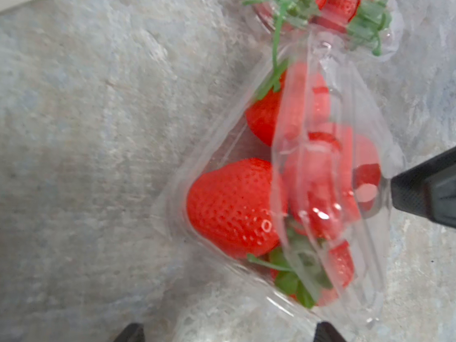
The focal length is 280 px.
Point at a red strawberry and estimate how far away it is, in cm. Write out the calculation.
Position in the image: (230, 193)
Opposite edges: (187, 212), (270, 206)
Size in the image = √((270 - 187)² + (212 - 206)²) = 83 px
Real size ≈ 3.3 cm
Distance = focal length · real size / size in the image = 280 · 3.3 / 83 = 11.1 cm
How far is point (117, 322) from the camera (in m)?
0.110
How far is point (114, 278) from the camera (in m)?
0.111
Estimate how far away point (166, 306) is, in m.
0.120
